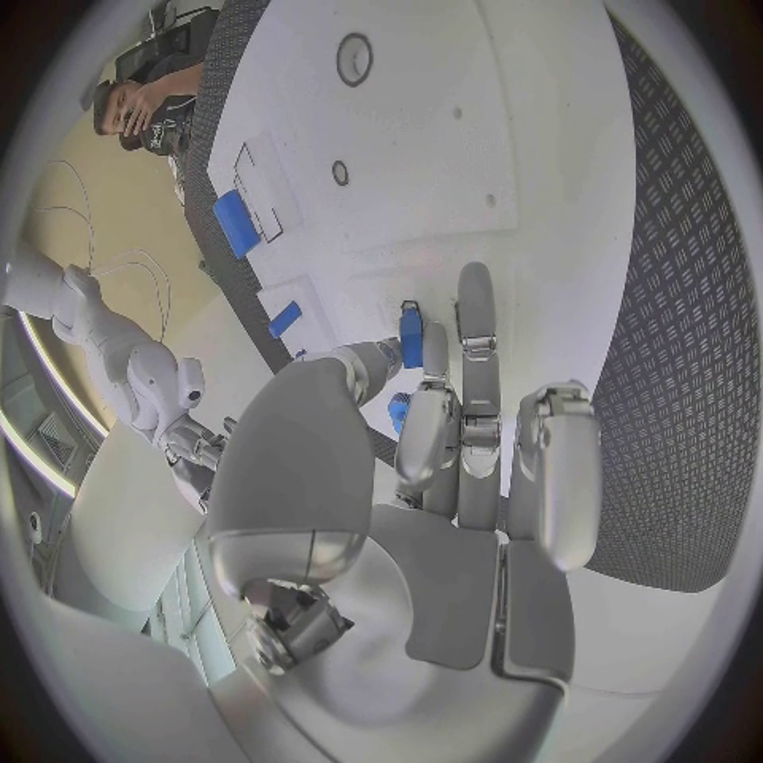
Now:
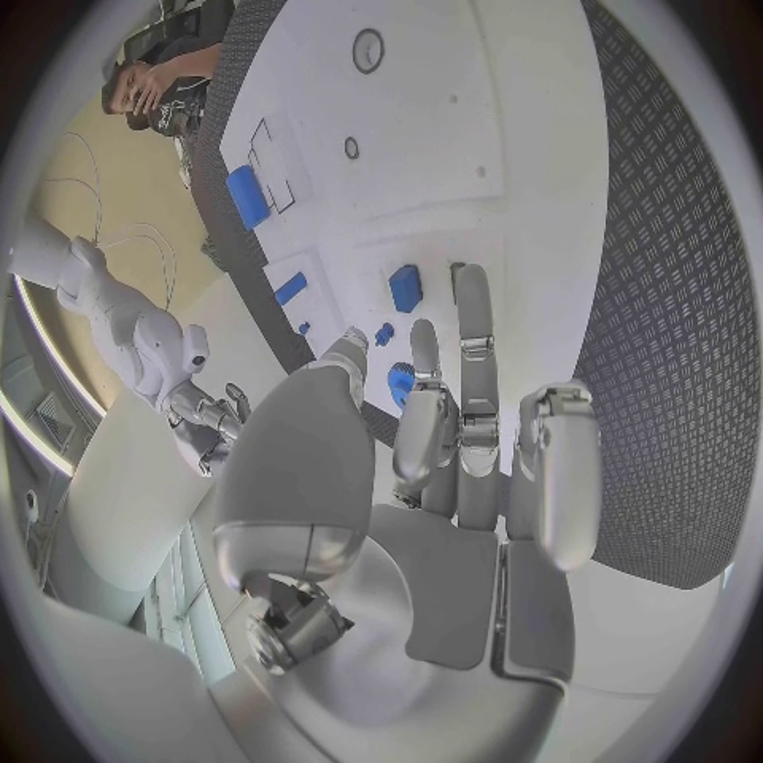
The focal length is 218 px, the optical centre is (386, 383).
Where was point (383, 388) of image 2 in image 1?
[385, 417]
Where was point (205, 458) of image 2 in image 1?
[205, 496]
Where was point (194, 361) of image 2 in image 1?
[190, 396]
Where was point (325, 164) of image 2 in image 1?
[313, 190]
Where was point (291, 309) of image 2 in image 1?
[288, 337]
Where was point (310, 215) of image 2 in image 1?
[301, 243]
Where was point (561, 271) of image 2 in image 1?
[578, 309]
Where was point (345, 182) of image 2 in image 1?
[336, 209]
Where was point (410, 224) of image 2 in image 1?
[409, 257]
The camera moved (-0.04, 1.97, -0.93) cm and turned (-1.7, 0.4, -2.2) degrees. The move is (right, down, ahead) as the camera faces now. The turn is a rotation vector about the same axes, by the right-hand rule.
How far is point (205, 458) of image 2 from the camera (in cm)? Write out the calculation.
Same point in image 1: (205, 496)
Lens distortion: too large to triangulate
Estimated depth: about 22.6 cm
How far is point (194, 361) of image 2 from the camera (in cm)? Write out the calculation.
Same point in image 1: (190, 396)
Lens distortion: too large to triangulate
Estimated depth: about 22.5 cm
